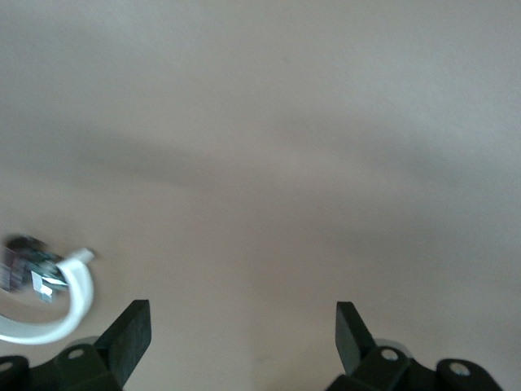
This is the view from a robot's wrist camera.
**Question:** Need to align with the curved white handle: what's my horizontal and vertical correction? Use a full sentence.
**Answer:** Depth aside, aligning with the curved white handle needs a move of 30.7 centimeters to the left and 12.8 centimeters down.

**Question:** Tell me the distance from the viewpoint to the curved white handle. Use a full sentence.
**Answer:** Measured from the camera, the curved white handle is 40.1 centimeters away.

